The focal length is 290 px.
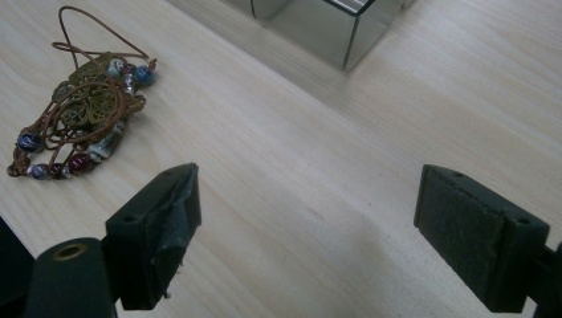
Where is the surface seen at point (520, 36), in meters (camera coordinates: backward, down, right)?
(-0.168, -0.072, 0.141)

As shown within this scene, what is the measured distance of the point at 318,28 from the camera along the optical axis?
0.135 metres

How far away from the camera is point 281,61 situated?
0.163 metres

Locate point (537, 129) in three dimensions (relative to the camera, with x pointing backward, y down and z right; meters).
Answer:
(-0.144, -0.015, 0.129)

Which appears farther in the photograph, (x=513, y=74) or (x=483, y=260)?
(x=513, y=74)

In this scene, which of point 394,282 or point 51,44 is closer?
point 394,282

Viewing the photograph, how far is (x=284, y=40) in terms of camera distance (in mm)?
167

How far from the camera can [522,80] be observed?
155 mm

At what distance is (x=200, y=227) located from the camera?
0.420 ft

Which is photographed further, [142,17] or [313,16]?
[142,17]

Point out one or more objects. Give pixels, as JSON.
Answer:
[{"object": "necklace", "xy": [82, 115]}]

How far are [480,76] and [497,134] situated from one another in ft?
0.118

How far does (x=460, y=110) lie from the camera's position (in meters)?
0.148

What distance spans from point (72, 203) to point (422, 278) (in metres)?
0.160

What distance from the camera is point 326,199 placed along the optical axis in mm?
132

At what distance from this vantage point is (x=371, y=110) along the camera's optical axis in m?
0.149

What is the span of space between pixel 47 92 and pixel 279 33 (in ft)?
0.443

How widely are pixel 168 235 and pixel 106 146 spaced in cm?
9.2
